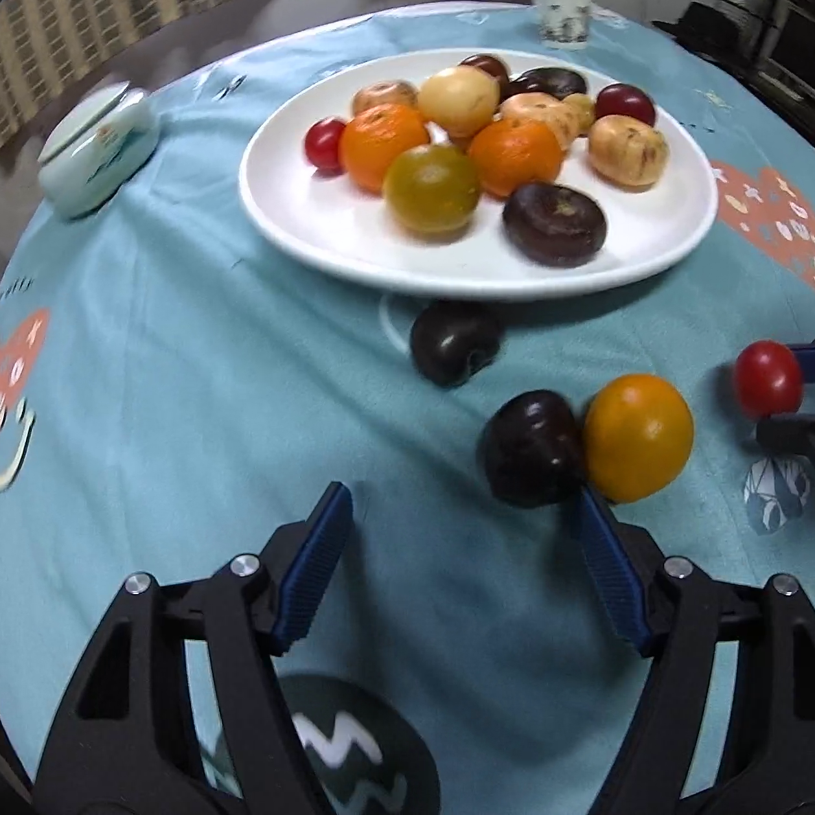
Q1. Counting objects from the left edge of the photo, would the red tomato near 769,377 be counted before the orange-yellow tomato near 639,444?
a) yes
b) no
A1. b

Q2. To get the red tomato near 769,377 out of the picture by the longest sideways route, do I slide it left or right?
a) left
b) right
A2. a

Q3. If the orange-yellow tomato near 639,444 is the target, which direction of camera turn would worsen the aim, left or right?
a) left
b) right
A3. a

